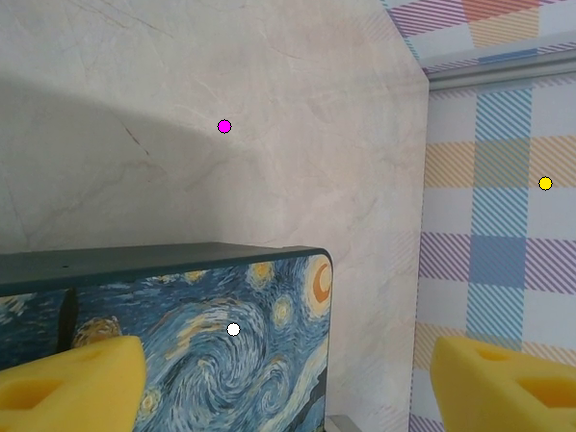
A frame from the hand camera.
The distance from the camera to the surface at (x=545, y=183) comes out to 65 cm.
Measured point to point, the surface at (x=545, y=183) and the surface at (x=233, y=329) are 69 cm apart.
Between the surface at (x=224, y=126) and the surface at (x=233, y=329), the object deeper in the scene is the surface at (x=224, y=126).
